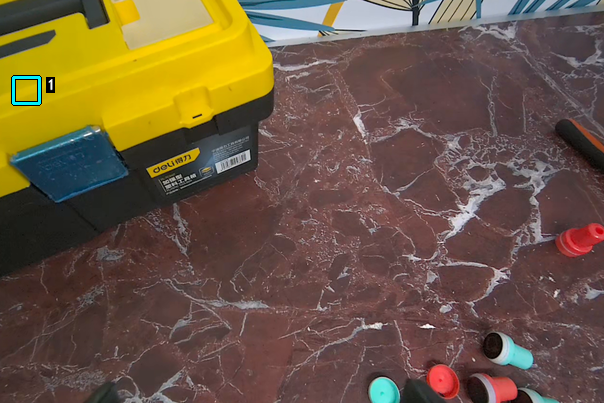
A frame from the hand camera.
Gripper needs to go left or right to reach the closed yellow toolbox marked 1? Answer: Left.
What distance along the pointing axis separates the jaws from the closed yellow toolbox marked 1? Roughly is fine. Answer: 17 cm.
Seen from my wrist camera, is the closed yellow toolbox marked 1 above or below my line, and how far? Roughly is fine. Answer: Up 6 cm.
